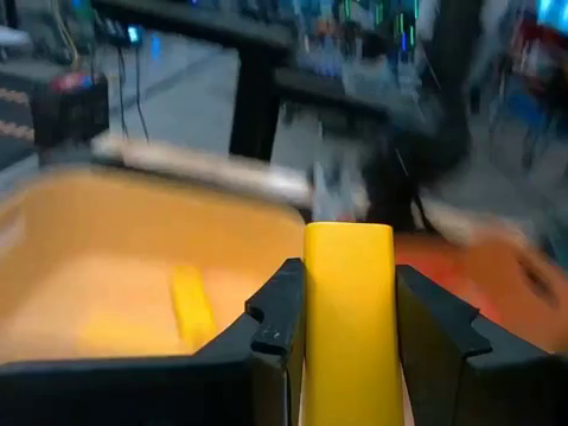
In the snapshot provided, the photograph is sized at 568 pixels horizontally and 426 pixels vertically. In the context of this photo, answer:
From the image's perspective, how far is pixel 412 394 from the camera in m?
0.081

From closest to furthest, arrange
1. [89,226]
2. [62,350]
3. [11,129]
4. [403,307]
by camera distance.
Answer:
[403,307], [62,350], [89,226], [11,129]

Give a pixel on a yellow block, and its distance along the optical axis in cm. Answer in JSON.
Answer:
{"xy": [348, 311], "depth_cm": 9.2}

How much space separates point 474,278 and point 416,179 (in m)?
0.127

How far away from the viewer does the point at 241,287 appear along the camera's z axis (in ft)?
1.128

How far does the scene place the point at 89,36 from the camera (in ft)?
12.601

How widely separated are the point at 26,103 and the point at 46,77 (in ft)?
1.973

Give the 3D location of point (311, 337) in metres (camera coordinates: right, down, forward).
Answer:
(0.007, 0.030, 0.091)

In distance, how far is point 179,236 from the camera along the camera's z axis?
1.112ft

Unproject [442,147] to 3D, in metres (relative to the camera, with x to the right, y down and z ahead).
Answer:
(0.156, -0.064, 0.365)

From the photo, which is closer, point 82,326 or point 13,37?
point 82,326

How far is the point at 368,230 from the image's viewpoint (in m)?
0.100

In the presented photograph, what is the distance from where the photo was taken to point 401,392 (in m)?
0.086

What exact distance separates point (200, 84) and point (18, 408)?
4.066m

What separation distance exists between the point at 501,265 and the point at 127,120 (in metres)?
2.788

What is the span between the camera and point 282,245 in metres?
0.326

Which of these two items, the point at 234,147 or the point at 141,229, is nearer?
the point at 141,229

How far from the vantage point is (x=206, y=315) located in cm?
29.3
